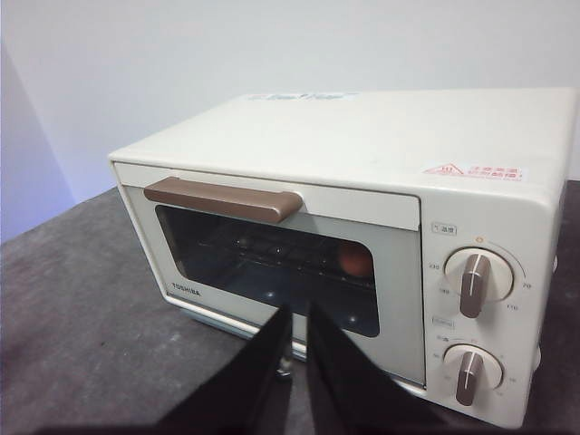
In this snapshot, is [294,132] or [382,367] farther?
[294,132]

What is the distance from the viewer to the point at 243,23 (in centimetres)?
71.4

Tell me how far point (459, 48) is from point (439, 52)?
0.095ft

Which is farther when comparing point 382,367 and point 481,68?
point 481,68

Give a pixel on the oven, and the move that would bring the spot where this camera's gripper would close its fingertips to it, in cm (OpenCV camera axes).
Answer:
(362,172), offset (4.0, -5.7, 13.1)

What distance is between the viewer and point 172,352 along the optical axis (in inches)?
16.97

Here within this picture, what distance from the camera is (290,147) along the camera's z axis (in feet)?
1.048

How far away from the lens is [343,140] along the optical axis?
1.032 feet

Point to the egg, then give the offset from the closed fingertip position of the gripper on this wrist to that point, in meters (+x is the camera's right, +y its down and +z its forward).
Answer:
[356, 260], offset (0.042, 0.003, 0.175)

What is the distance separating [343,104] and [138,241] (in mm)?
424

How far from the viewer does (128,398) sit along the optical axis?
1.270 ft

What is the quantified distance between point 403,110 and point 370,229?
0.492 ft

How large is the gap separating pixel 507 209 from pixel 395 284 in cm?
9.2

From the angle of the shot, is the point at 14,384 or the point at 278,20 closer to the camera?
the point at 14,384

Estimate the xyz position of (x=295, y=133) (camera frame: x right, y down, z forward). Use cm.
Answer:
(-0.1, -7.1, 34.9)

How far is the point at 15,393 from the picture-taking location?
16.26 inches

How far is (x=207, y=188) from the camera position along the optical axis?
30.6 cm

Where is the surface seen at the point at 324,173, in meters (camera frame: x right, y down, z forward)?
(0.018, -0.028, 0.263)

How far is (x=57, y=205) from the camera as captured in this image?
1123 millimetres
